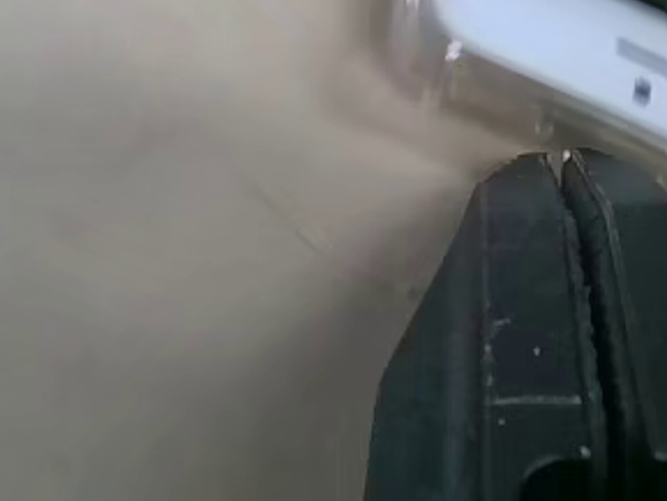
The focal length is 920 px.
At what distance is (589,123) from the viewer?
97mm

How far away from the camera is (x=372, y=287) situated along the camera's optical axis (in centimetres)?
9.8

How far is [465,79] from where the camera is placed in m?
0.099

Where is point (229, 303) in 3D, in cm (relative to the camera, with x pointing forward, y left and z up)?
(9.5, 1.0, -0.5)

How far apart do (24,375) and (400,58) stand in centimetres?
5.1

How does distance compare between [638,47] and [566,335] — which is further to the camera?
[638,47]

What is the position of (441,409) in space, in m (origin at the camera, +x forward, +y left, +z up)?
(0.062, -0.007, -0.011)

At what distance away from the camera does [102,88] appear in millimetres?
101

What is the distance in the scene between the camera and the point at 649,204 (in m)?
0.077

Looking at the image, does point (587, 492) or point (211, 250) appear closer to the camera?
point (587, 492)

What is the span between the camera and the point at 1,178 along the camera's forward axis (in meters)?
0.098

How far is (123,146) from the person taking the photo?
100mm

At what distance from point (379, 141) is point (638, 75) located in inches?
1.19

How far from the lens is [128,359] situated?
0.303 feet

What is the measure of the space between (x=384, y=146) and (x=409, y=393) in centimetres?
4.4

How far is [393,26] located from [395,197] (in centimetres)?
2.1

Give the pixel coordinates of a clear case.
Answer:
(428,31)
